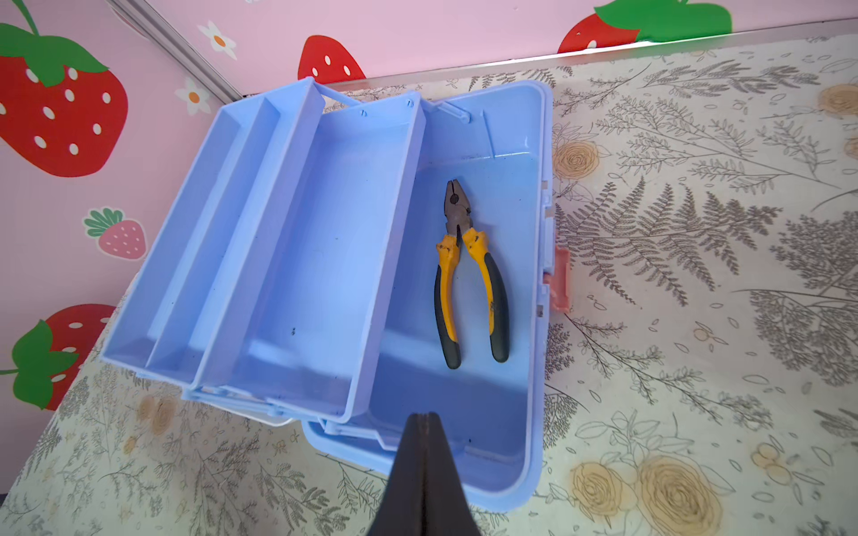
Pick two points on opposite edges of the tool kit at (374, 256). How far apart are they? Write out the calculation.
Physical size ≈ 25.8 cm
Opposite edges: (311, 442), (428, 101)
Size in the image = √((428 − 311)² + (442 − 101)²) = 361 px
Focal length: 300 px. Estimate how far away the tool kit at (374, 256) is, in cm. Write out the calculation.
Depth = focal length × physical size / size in the image = 300 × 25.8 / 361 = 21.4 cm
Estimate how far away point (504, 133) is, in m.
0.28
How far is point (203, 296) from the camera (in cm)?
22.9
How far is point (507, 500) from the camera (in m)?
0.15
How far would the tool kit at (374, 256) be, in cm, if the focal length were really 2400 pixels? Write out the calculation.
Depth = focal length × physical size / size in the image = 2400 × 25.8 / 361 = 171.5 cm
